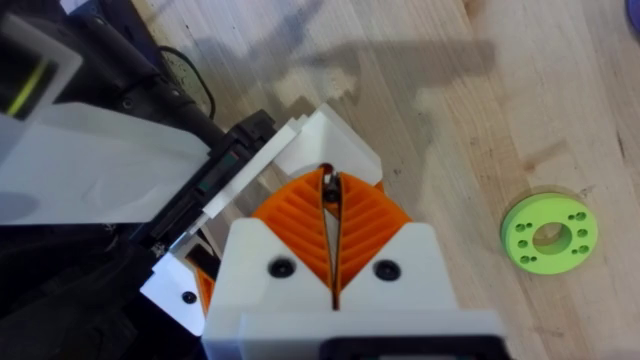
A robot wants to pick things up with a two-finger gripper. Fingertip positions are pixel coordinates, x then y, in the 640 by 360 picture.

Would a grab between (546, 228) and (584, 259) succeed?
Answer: Yes

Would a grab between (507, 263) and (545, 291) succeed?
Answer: No

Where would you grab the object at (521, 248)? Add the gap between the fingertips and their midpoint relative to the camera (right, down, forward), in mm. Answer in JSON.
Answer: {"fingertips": [[503, 263], [542, 231]], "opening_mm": 54, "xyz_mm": [217, 80, 401]}

